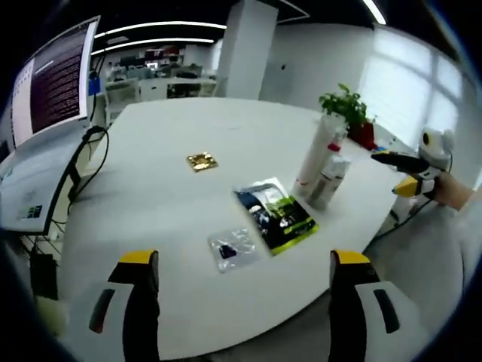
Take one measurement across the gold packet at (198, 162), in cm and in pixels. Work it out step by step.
True size ≈ 6.7 cm
Edge pixels: (189, 165), (214, 158)
Apparent size = √((214 - 189)² + (165 - 158)²) = 26 px
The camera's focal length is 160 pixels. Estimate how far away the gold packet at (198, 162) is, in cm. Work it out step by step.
Distance from the camera = focal length × true size / apparent size = 160 × 6.7 / 26 = 41.2 cm
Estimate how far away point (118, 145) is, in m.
0.39
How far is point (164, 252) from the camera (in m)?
0.20
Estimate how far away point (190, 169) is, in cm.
36.2
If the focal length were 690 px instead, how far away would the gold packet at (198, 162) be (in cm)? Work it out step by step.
Distance from the camera = focal length × true size / apparent size = 690 × 6.7 / 26 = 177.8 cm
